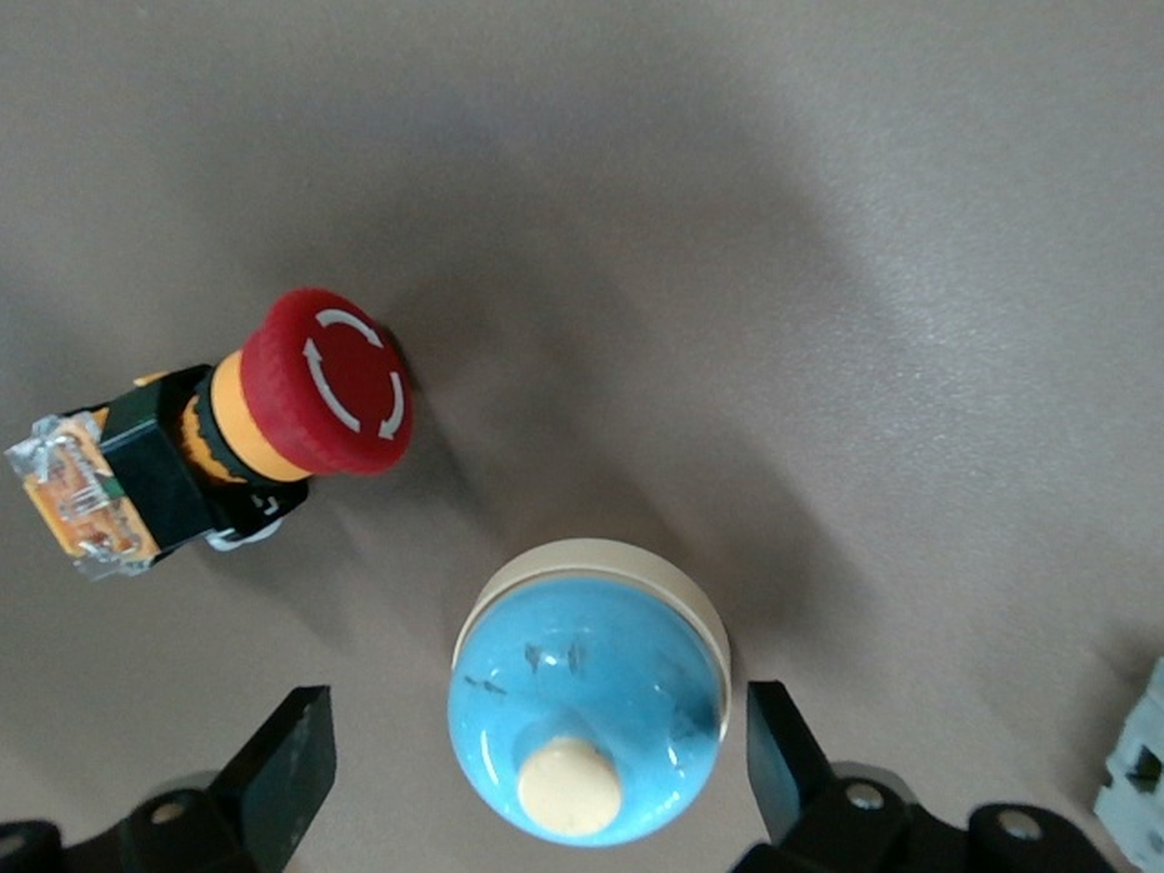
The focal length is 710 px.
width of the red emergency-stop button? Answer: It measures about 34 millimetres.
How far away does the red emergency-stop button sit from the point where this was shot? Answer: Maybe 128 millimetres.
